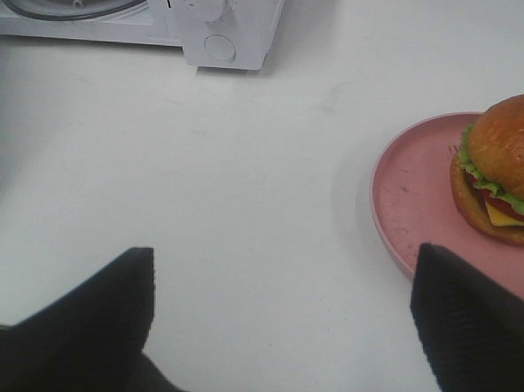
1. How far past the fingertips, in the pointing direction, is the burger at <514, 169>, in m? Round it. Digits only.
0.19
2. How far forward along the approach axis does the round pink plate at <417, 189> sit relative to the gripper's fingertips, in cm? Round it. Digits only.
27
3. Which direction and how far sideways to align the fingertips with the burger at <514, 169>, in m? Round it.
right: 0.17
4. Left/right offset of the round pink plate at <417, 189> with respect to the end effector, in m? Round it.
right: 0.13
